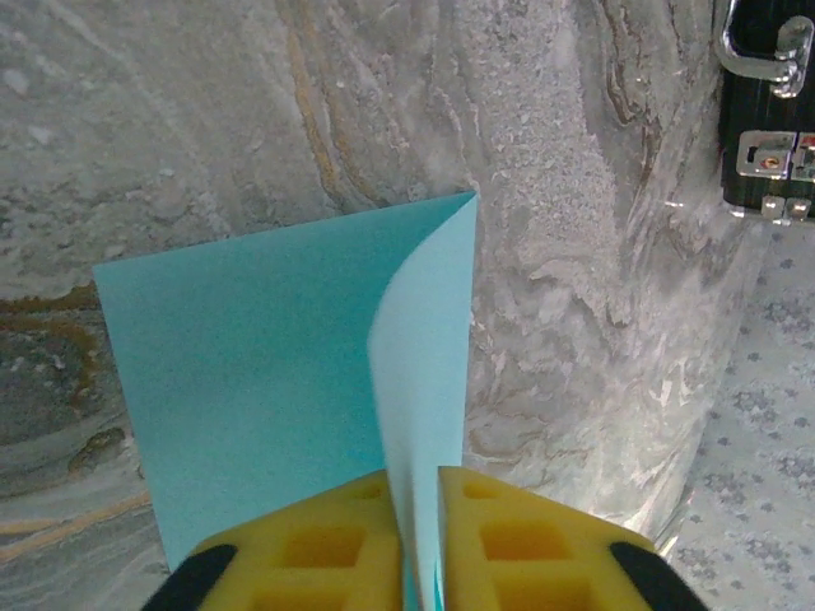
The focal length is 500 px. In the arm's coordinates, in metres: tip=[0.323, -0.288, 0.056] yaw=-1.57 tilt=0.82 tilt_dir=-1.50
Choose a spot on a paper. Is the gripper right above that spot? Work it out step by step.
Paper: at (242, 336)
Where the gripper would land: (311, 419)
Offset right in the picture ≈ -0.012 m
Offset up in the picture ≈ 0.025 m
Picture right, in the arm's axes = (cos(yaw), sin(yaw)) = (cos(-1.57), sin(-1.57)) = (0.001, -1.000)
Picture up, in the arm's axes = (-sin(yaw), cos(yaw)) = (1.000, 0.001)
Move = offset right · picture right + offset up · picture up = -0.012 · (0.001, -1.000) + 0.025 · (1.000, 0.001) = (0.025, 0.012) m
New position = tip + move = (0.323, -0.288) + (0.025, 0.012) = (0.348, -0.276) m
Distance to move = √(0.025² + 0.012²) = 0.028 m
Lined up (within 0.02 m)? 0.028 ≥ 0.02, so no
